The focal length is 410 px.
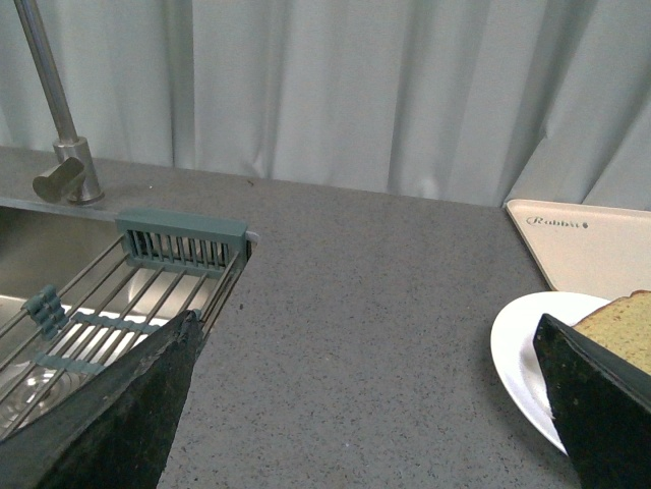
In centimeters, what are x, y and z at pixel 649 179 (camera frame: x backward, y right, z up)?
(-65.4, 52.7, 11.4)

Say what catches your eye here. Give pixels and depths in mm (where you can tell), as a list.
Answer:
- plate (518,351): 394 mm
- wire rack (122,296)
- tap (60,153): 577 mm

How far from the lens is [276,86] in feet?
2.08

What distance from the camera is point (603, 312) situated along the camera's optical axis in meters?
0.38

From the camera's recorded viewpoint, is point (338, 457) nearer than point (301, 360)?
Yes

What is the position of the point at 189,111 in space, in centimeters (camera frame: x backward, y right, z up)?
(-69.0, -23.1, 23.6)

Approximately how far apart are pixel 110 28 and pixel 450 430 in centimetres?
70.7

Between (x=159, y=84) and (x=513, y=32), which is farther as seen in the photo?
(x=159, y=84)

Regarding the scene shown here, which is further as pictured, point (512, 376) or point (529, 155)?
point (529, 155)

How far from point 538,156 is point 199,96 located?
546 millimetres

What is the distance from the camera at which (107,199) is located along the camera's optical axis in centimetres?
64.8

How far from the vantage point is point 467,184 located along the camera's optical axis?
681 mm

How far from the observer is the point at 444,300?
19.04 inches

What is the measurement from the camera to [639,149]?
619 millimetres

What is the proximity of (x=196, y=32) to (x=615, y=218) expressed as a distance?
742 mm

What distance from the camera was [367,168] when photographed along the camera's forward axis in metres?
0.69

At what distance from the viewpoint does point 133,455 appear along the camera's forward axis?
7.3cm

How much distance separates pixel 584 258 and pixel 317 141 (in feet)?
1.45
